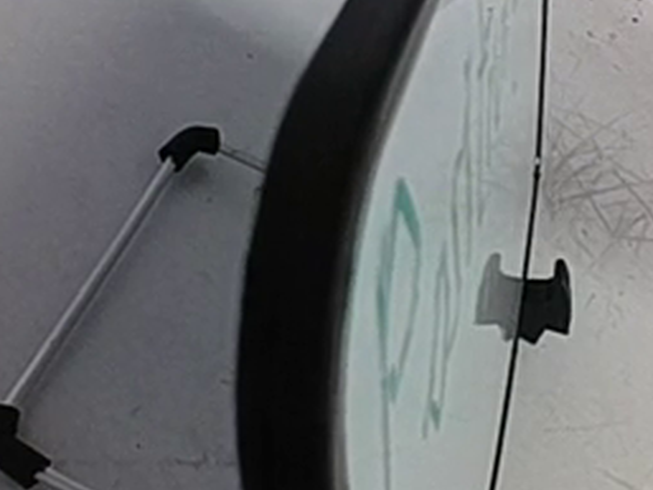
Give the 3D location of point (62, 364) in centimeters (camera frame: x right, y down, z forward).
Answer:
(-8.1, 3.7, 25.7)

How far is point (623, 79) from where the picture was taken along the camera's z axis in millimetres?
541

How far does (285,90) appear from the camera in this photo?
1.265 feet

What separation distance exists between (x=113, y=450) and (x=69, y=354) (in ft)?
0.112

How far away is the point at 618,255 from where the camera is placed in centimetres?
41.5

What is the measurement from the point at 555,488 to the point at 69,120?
0.229m

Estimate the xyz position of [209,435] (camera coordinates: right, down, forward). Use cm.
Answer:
(-3.6, 5.9, 26.3)

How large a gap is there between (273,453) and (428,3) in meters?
0.038

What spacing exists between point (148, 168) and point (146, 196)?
0.016 m

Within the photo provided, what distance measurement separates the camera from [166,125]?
1.112ft

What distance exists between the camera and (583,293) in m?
0.383

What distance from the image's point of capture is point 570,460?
0.317 meters

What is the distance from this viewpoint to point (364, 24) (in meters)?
0.063

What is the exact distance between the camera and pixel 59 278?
0.275 metres

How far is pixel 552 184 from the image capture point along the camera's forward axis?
1.408 feet

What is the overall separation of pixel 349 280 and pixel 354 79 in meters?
0.015

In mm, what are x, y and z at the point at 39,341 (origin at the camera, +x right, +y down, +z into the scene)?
(-89, 30, 257)
